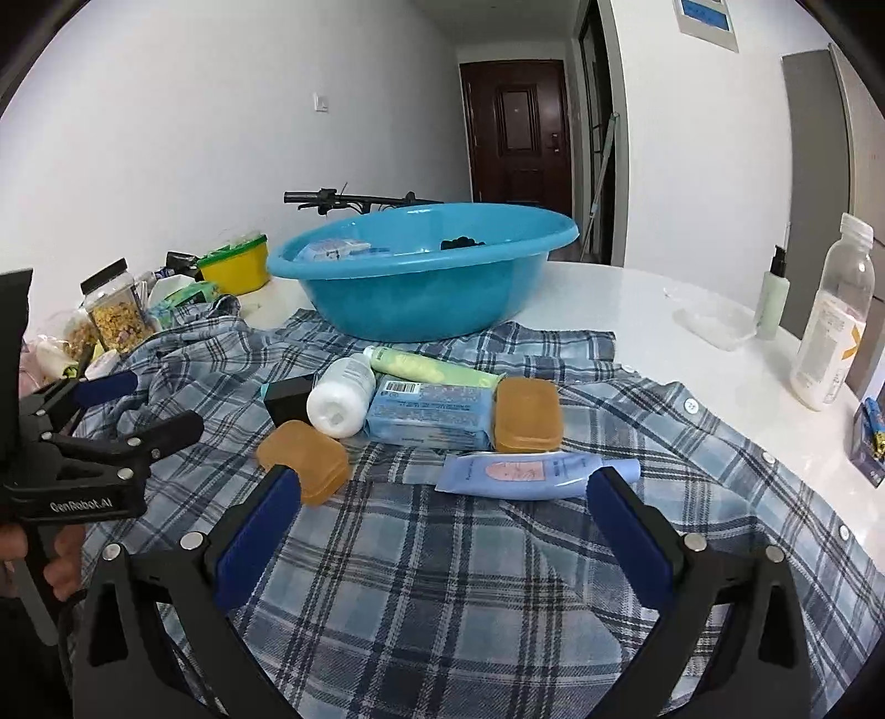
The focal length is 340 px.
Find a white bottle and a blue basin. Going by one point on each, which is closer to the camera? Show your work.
White bottle: at (341, 396), depth ≈ 19.6 cm
Blue basin: at (421, 299), depth ≈ 26.5 cm
Depths: 19.6 < 26.5
Closer: white bottle
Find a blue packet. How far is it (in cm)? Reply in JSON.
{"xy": [429, 412], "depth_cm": 20.6}
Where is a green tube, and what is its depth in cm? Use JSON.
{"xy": [432, 368], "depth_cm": 25.7}
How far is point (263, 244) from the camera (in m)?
0.552
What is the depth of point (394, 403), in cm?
21.2
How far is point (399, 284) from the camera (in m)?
0.251
